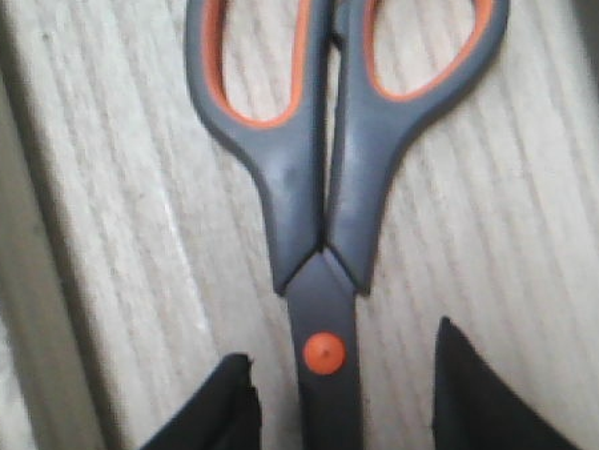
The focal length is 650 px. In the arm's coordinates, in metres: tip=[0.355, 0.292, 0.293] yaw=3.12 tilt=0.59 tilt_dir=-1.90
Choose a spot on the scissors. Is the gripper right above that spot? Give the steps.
Scissors: pixel (322, 237)
Where the gripper would land: (319, 386)
Gap right in the image ≈ 0.001 m
Gap up in the image ≈ 0.036 m
Image right, in the arm's axes = (cos(yaw), sin(yaw)) = (cos(3.12), sin(3.12)) = (-1.000, 0.022)
Image up, in the arm's axes = (-sin(yaw), cos(yaw)) = (-0.022, -1.000)
Move = gap right * image right + gap up * image up = 0.001 * (-1.000, 0.022) + 0.036 * (-0.022, -1.000) = (-0.002, -0.036) m
Goal = tip + move = (0.355, 0.292) + (-0.002, -0.036) = (0.353, 0.256) m
Distance to move = sqrt((-0.002)^2 + (-0.036)^2) = 0.036 m
Lined up (within 0.02 m)? 0.036 >= 0.02, so no
